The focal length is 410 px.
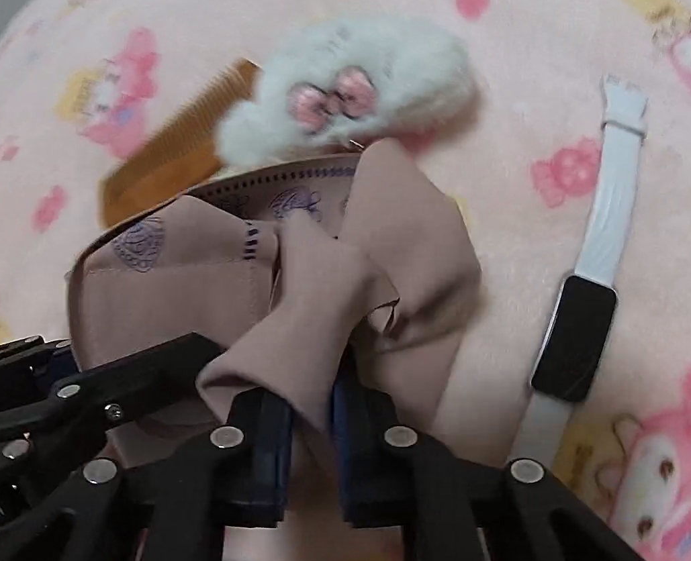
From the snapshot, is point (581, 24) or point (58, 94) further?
point (58, 94)

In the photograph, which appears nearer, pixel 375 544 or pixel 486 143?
pixel 375 544

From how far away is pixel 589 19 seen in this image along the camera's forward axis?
0.136m

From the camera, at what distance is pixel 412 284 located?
118 millimetres

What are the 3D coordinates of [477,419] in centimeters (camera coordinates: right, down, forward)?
(4.3, 4.5, 12.4)

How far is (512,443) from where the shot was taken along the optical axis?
119mm

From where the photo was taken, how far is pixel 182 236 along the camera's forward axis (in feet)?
0.398

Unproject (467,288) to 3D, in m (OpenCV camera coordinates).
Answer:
(0.038, 0.003, 0.125)

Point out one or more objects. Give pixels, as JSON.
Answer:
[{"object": "white smart band", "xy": [585, 300]}]

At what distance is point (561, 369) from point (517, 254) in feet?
0.134

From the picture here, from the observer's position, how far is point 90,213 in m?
0.202

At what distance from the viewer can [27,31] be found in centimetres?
31.2

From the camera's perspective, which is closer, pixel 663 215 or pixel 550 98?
pixel 663 215

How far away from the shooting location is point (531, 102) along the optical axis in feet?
0.455

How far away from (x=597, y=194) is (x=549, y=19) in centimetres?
8.7

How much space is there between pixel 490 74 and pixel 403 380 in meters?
0.122

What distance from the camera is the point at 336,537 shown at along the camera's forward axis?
0.125 metres

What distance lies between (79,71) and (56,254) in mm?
139
